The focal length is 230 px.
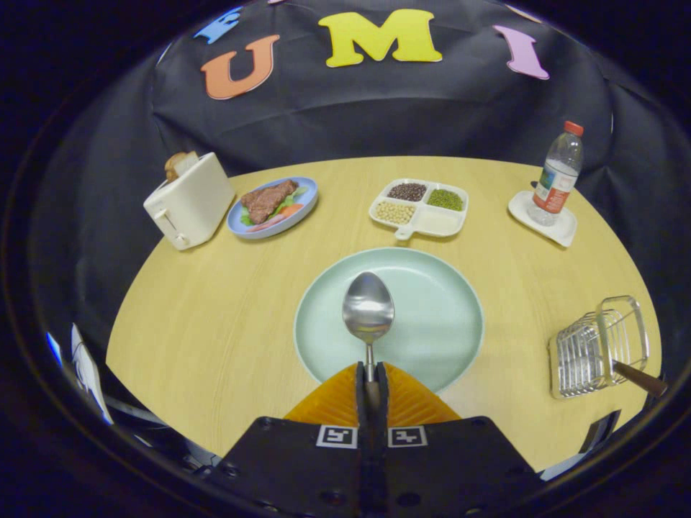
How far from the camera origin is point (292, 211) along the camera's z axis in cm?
43.8

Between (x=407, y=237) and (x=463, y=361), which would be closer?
(x=463, y=361)

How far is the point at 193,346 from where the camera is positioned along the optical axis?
0.268 meters

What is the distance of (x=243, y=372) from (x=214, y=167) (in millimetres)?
488

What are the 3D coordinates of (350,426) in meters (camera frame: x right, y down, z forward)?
(-0.001, 0.076, 0.069)

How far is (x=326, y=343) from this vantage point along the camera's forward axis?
24.1 centimetres

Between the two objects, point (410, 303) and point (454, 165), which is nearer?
point (410, 303)

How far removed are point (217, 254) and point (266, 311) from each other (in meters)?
0.216

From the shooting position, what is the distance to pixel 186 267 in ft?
1.358

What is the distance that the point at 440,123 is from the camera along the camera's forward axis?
1.901 ft

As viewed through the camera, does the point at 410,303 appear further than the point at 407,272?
No

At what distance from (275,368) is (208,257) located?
31.3 cm

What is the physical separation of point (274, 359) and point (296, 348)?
0.049 metres

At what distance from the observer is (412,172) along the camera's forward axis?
0.512 m

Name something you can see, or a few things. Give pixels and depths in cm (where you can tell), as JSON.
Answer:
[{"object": "handle", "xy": [640, 379]}, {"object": "divided dish", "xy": [441, 224], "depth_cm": 34.2}, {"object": "large round plate", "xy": [437, 316], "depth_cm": 23.8}, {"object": "toaster", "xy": [191, 201], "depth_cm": 37.3}, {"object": "small plate", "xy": [309, 203], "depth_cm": 41.8}, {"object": "metal spoon", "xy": [368, 311]}]

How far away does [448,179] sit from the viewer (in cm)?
46.4

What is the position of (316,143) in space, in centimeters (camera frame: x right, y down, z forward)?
(-11.6, -45.9, 71.1)

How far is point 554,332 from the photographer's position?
0.589 feet
